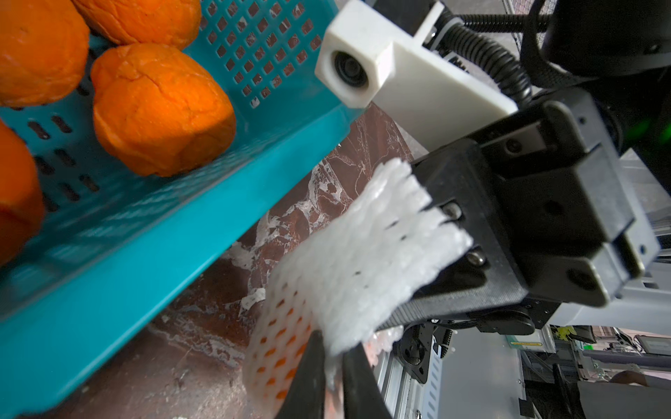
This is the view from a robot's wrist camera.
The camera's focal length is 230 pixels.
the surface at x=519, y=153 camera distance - 8.4 centimetres.
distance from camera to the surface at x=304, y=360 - 7.6 centimetres.
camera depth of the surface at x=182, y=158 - 12.4 centimetres.
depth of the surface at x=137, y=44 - 11.3 centimetres.
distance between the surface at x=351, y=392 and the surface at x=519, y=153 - 9.2 centimetres.
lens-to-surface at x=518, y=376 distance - 60.0 centimetres.
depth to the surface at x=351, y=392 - 6.4 centimetres.
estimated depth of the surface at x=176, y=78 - 11.1 centimetres.
